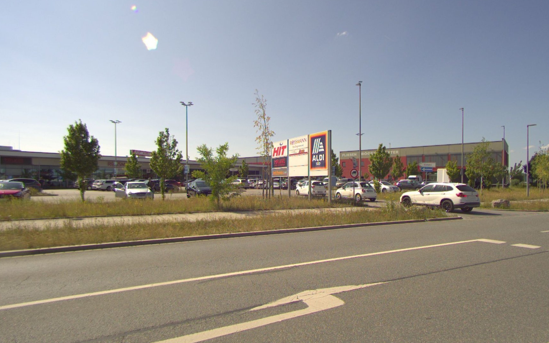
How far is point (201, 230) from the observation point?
30.5 feet

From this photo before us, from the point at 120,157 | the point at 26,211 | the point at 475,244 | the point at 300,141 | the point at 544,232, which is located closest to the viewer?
the point at 475,244

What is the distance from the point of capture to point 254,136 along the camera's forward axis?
19.0 meters

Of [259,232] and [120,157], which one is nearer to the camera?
[259,232]

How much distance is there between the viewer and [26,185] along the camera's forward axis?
29.4 metres

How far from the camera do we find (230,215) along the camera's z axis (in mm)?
11841

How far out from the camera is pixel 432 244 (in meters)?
7.33

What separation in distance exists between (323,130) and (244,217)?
34.1 ft

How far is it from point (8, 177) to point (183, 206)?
54085mm

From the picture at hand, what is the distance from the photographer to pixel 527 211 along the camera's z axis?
671 inches

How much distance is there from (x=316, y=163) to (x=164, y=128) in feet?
34.2

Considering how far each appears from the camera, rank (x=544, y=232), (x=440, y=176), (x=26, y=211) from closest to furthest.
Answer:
(x=544, y=232) < (x=26, y=211) < (x=440, y=176)

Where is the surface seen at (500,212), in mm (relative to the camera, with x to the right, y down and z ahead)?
(11608, 2020, 16110)

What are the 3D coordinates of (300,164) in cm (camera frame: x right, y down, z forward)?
(188, -52, 2271)

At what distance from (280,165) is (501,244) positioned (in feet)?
60.8

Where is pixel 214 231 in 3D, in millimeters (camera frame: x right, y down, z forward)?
(-1764, 1681, 9103)

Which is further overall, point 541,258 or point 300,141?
point 300,141

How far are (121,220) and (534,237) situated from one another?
12.1 metres

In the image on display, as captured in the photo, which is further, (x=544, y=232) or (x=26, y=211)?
(x=26, y=211)

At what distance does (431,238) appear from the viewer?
8238 millimetres

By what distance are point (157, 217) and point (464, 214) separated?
45.9 ft

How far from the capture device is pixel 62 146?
1834cm

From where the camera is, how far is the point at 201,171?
15.9 m
